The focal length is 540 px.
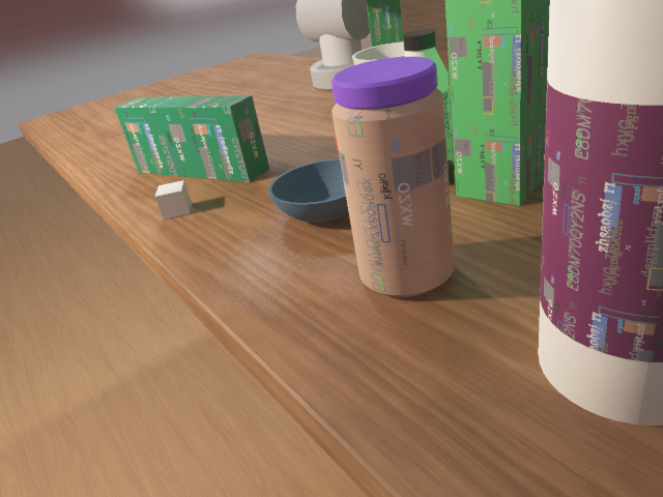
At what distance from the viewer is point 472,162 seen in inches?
18.23

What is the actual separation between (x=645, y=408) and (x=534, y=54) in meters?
0.28

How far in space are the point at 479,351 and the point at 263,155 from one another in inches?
15.13

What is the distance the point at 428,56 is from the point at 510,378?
318 millimetres

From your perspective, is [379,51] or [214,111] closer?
[214,111]

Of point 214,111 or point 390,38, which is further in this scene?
point 390,38

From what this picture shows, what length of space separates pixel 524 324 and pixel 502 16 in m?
0.22

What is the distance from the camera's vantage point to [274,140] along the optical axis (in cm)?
72.4

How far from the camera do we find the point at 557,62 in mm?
210

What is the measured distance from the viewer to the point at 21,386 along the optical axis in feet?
5.09

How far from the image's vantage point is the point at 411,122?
1.005ft

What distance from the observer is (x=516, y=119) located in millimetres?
420

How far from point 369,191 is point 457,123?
0.16m

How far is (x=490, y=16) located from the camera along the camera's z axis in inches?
15.51

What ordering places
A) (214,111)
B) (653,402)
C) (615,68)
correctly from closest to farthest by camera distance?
(615,68), (653,402), (214,111)

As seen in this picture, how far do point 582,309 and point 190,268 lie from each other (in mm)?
319

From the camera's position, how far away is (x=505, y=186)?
456 mm

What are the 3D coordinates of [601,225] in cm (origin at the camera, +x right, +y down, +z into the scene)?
(10.9, -0.9, 21.6)

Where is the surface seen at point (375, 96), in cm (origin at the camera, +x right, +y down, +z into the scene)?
(2.5, -8.5, 30.1)

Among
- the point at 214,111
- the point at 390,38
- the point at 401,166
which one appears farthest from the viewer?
the point at 390,38

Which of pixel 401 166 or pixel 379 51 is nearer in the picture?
pixel 401 166

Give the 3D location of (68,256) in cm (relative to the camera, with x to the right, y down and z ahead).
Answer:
(-109.9, 3.2, 224.7)

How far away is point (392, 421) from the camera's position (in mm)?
282
